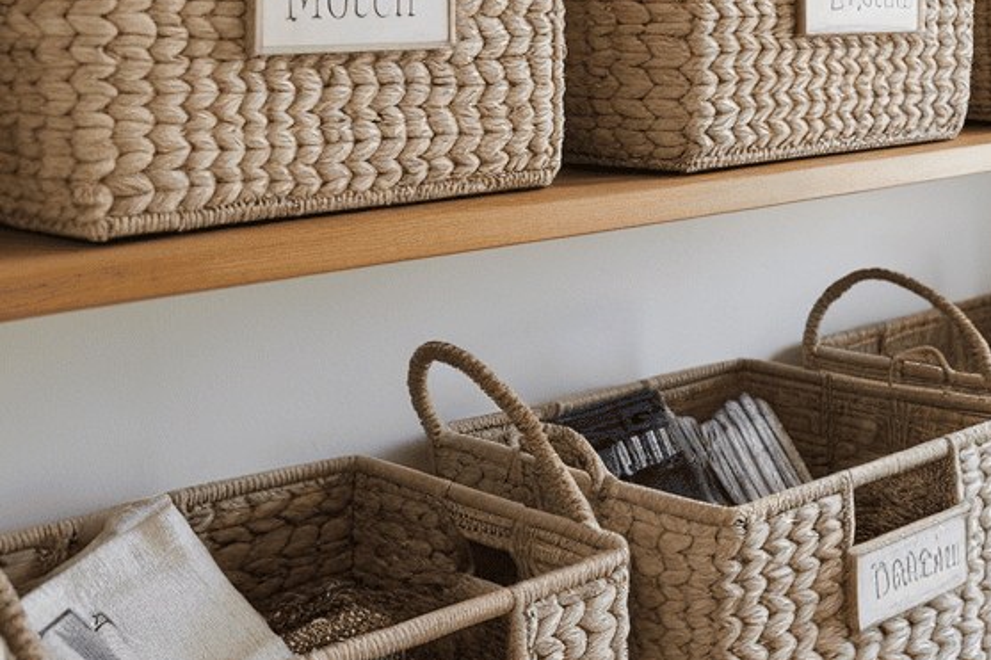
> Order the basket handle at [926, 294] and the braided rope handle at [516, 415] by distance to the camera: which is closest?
The braided rope handle is closer to the camera.
